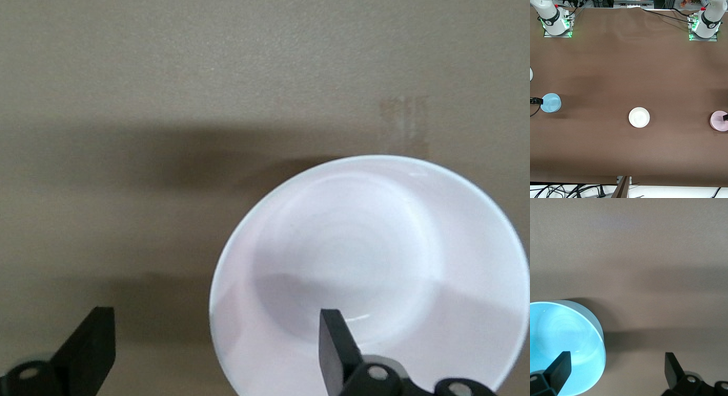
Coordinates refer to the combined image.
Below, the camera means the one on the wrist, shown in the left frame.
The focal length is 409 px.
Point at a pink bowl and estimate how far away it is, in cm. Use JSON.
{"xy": [377, 257], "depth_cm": 19.1}
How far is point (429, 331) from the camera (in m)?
0.185
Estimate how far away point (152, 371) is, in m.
0.201
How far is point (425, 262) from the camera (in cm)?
19.1
